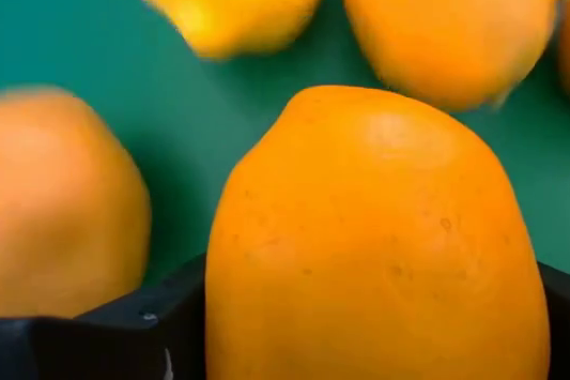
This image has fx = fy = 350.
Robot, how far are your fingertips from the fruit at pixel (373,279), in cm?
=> The distance separating the fruit at pixel (373,279) from the fingertips is 5.4 cm.
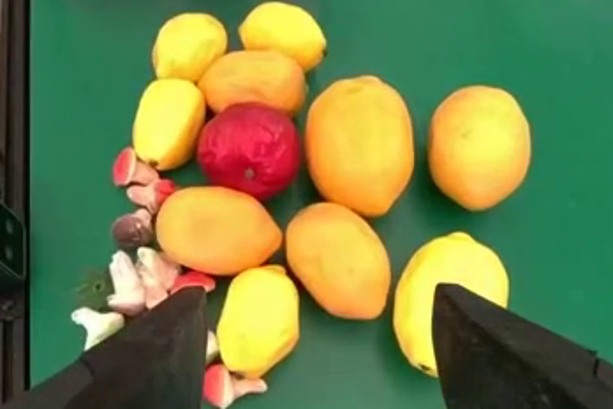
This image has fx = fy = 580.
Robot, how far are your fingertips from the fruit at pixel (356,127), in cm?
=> The distance separating the fruit at pixel (356,127) from the fingertips is 28.4 cm.
